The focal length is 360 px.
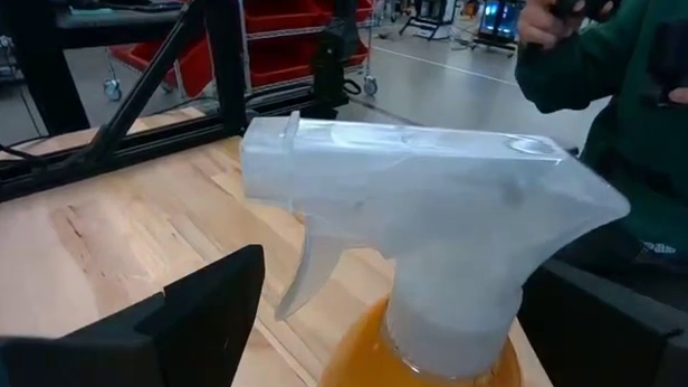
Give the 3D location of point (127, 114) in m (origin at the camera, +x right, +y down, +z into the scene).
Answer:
(-0.320, -0.117, 0.539)

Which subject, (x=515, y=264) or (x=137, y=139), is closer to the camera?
(x=515, y=264)

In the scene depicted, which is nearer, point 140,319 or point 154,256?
point 140,319

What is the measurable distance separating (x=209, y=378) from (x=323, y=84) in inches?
30.78

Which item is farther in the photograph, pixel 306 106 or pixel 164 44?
pixel 306 106

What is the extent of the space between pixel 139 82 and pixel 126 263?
28.5 cm

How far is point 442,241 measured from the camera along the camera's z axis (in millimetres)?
81

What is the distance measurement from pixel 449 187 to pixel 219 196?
47.7 centimetres

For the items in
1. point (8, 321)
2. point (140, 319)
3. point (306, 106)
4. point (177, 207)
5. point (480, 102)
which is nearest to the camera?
point (140, 319)

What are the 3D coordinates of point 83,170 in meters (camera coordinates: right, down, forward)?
(-0.379, -0.033, 0.529)

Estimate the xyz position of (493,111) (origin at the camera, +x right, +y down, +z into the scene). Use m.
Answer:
(1.285, -0.707, 3.084)

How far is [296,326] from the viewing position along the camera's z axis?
1.105ft

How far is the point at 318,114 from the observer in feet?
2.65

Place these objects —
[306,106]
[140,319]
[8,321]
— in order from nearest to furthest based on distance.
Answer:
[140,319], [8,321], [306,106]

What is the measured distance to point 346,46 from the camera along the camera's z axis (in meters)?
0.75

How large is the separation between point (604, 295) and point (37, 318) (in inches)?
16.96

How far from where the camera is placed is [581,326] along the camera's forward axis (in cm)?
7.4

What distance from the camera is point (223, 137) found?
66.8cm

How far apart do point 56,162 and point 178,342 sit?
2.009ft

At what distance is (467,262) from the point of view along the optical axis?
0.08m

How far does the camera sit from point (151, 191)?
512mm

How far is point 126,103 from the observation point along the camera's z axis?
1.758 ft

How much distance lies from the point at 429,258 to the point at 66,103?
1.07 m
